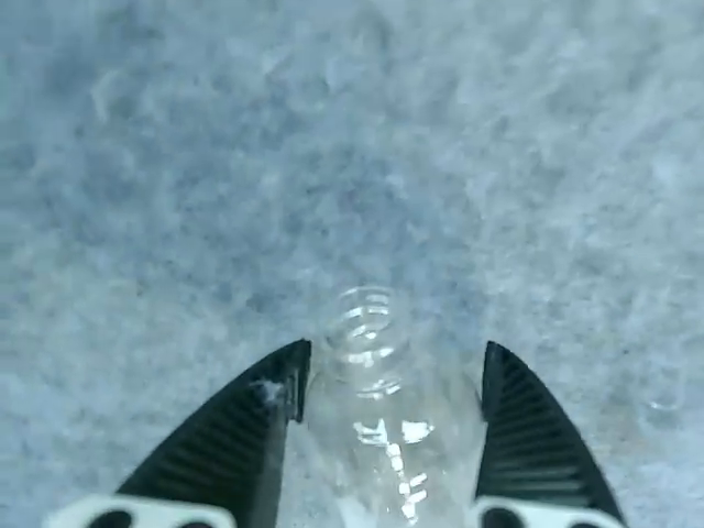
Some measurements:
Question: What's the camera's distance to the surface at column 609, row 47 in centimetres? Round it.
Answer: 9 cm

Question: Depth reading at the surface at column 609, row 453 in centimetres? Round it.
Answer: 14 cm

Question: Say the depth of the surface at column 90, row 190. Report lengths in centimetres. Round it.
Answer: 11 cm

Question: How far from the camera would you say the surface at column 641, row 469 is in centimetres? Round it.
Answer: 15 cm

Question: Which is the closer of the two, the surface at column 120, row 322 or the surface at column 576, row 245?
Answer: The surface at column 576, row 245

Question: What is the distance between the camera and the surface at column 344, row 253 in centimetres? Round it.
Answer: 11 cm

